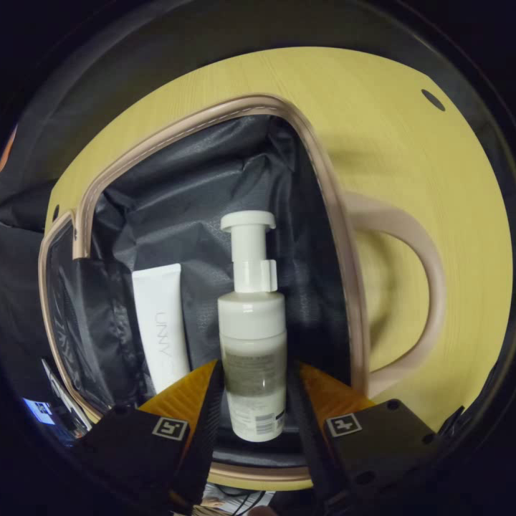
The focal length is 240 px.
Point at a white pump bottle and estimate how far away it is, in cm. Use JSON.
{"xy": [253, 337], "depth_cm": 10.9}
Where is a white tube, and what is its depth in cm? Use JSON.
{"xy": [160, 333], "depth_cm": 20.5}
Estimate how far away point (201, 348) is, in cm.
19.6
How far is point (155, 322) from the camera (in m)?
0.207
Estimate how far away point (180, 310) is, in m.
0.207
